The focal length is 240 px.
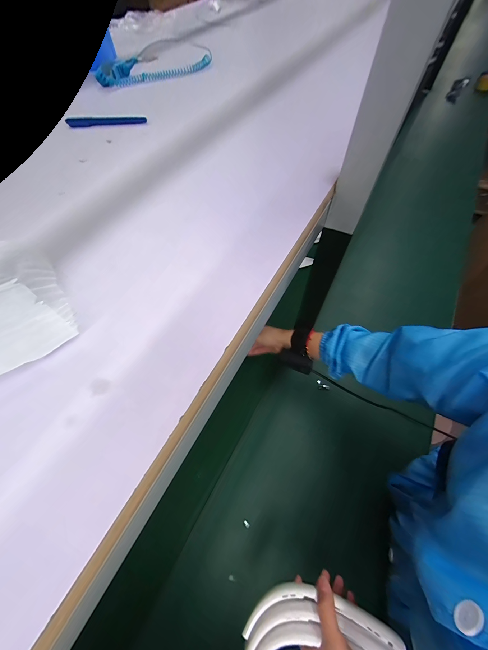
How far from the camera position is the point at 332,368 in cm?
46.3

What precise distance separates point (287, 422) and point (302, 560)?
269mm

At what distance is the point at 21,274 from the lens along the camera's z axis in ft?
0.734

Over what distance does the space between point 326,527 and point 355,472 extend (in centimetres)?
13.4

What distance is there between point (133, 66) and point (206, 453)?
907mm

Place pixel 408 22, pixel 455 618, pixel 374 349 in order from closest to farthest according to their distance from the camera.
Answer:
1. pixel 408 22
2. pixel 455 618
3. pixel 374 349

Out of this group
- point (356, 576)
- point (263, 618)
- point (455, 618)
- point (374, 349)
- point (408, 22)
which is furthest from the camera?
point (356, 576)

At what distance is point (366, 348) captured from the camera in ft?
1.360

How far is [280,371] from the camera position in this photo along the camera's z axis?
26.33 inches

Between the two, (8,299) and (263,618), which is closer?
(8,299)

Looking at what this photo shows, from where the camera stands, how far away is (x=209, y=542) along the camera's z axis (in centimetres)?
50.3

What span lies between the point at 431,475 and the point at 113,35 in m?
1.280

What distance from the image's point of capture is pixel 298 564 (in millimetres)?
489

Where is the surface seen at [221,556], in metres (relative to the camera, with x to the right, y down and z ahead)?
(-0.046, 0.474, 0.491)

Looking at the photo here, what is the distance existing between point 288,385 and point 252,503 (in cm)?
28.7

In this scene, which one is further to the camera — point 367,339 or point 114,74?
point 114,74

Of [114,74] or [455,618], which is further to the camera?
[114,74]

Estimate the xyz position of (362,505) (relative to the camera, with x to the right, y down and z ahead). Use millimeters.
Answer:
(266, 407, 541)

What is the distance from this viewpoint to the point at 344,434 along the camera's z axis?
2.006 feet

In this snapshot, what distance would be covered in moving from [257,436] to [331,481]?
0.199 m

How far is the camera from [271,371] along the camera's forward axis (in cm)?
67.2

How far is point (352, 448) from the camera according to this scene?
59.8 cm

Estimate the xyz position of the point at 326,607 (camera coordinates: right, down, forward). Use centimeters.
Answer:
(9.6, 32.8, 27.8)
